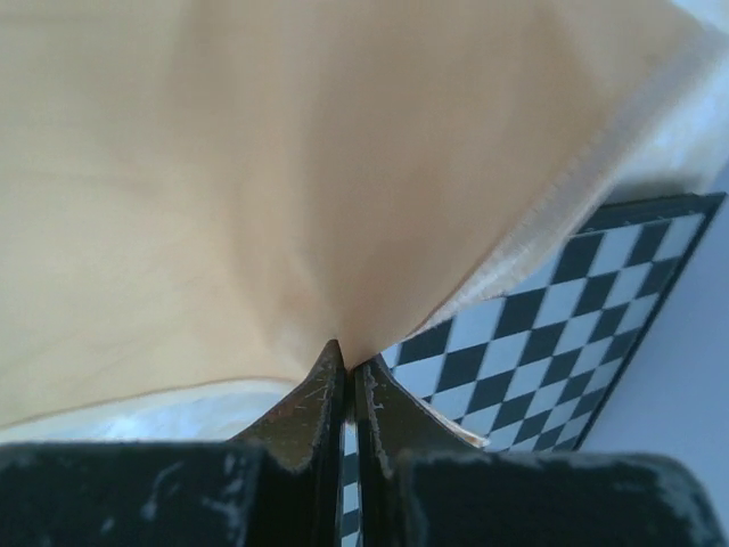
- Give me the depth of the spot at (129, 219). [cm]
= 19.1
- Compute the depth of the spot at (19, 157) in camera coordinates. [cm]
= 16.4
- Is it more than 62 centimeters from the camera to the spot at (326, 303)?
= No.
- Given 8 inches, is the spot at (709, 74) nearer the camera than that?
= No.
